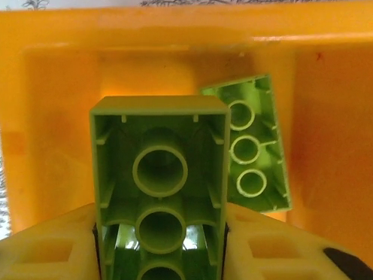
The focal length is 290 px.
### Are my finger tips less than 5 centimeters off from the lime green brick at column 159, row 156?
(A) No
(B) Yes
B

